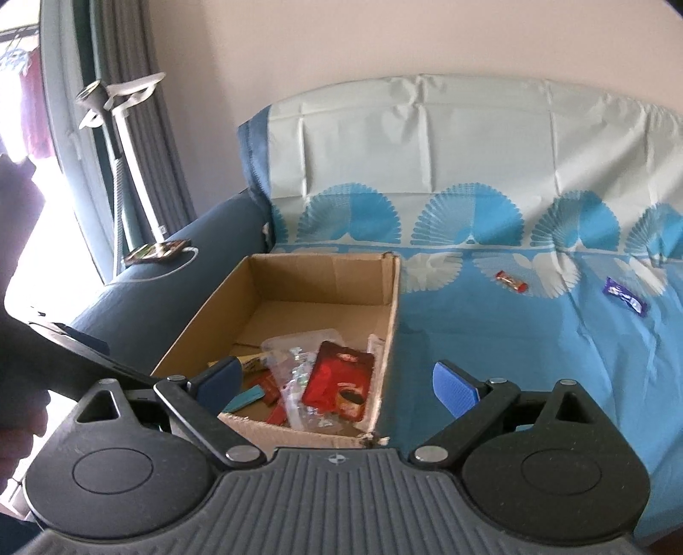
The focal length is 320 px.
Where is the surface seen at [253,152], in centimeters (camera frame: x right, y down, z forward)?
(-23.2, -36.2, 79.0)

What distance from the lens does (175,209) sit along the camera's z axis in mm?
1084

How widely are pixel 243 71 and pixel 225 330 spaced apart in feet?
2.755

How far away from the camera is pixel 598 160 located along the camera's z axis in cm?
54.0

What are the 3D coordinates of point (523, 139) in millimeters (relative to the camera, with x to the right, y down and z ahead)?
(432, -341, 597)

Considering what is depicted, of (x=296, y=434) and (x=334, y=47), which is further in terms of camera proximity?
(x=334, y=47)

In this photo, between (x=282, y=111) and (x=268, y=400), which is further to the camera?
(x=282, y=111)

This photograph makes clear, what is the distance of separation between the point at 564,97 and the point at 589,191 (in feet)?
0.784

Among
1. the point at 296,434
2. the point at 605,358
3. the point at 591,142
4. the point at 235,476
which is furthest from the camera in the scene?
the point at 591,142

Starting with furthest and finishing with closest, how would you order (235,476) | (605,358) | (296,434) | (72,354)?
(605,358) → (296,434) → (72,354) → (235,476)

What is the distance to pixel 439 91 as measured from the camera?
0.620 metres

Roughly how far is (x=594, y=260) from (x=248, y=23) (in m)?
1.195

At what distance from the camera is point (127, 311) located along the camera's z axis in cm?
44.7

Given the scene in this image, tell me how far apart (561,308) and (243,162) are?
0.852 meters

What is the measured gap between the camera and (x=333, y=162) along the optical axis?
0.748 m

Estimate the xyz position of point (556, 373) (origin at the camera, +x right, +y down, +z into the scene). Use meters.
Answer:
(0.336, 0.135, 0.396)

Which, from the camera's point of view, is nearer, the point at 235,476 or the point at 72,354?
the point at 235,476

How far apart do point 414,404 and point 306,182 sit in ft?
1.957

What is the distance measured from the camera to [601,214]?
0.575 m

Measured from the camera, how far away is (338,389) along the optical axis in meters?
0.371

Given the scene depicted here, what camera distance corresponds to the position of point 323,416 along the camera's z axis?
0.352 m

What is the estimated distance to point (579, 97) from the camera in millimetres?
508

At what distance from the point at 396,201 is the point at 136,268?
23.55 inches
